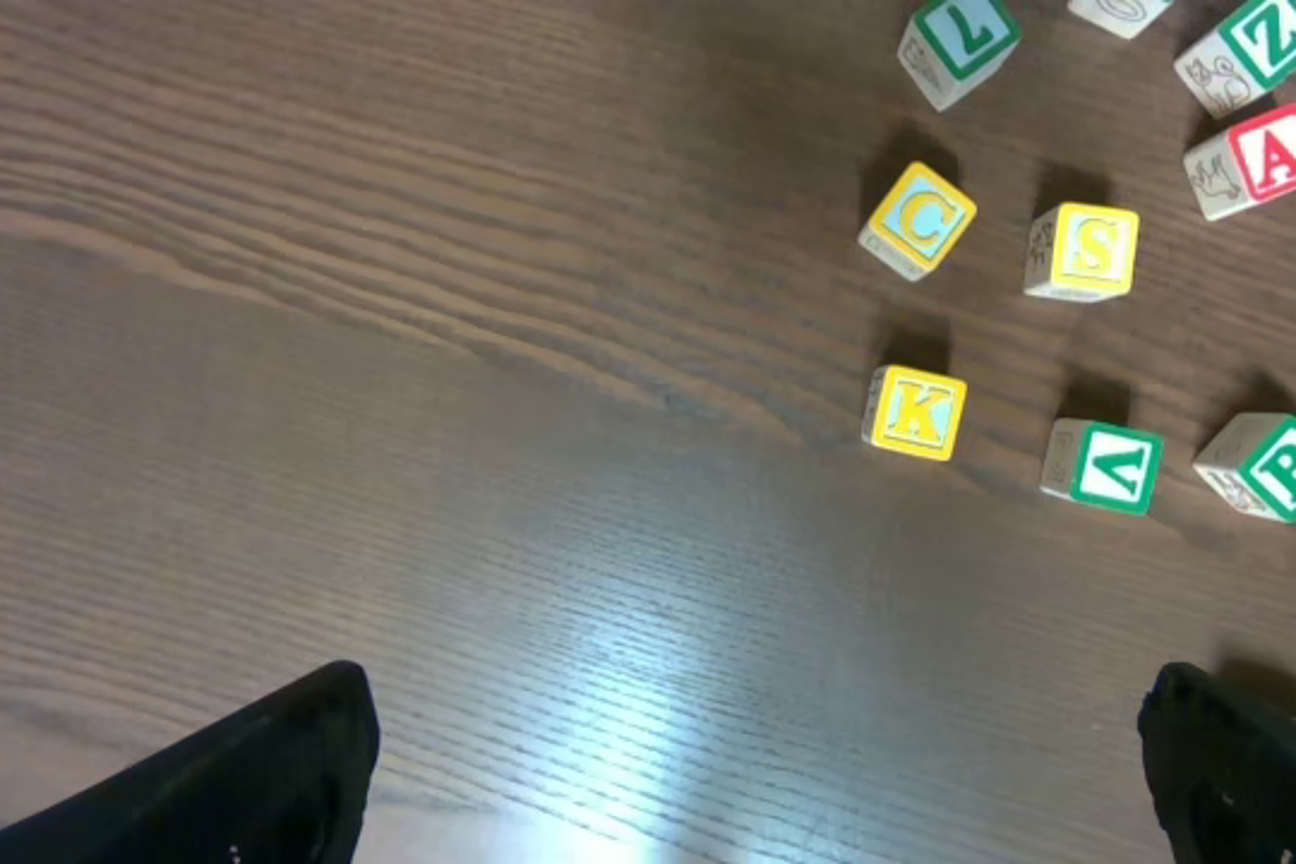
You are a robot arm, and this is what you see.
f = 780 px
> Where is the light-wood cube seen at [1270, 469] relative to the yellowish cube seen at [915, 409] in the image, left or right?
Right.
> Is the yellowish cube seen at [915, 409] too wide to fit between the fingers when they open to 20 millimetres?
Yep.
